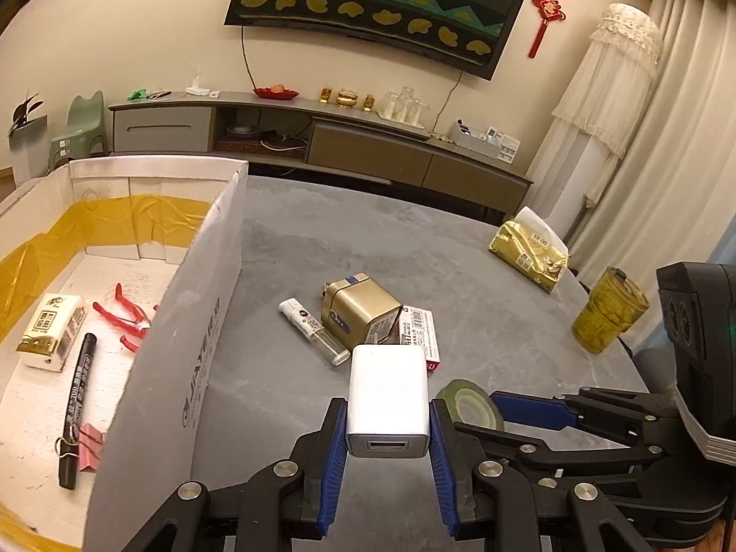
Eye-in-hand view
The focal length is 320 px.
Prompt: I'm about to grab the white USB charger. How wide is it? Use centimeters.
Response: Best guess: 3 cm.

Prompt: How long is the white USB charger in actual size? Use centimeters.
Response: I'd guess 4 cm.

Prompt: whats closer to the camera the white cardboard box or the gold tissue packet
Response: Going with the white cardboard box.

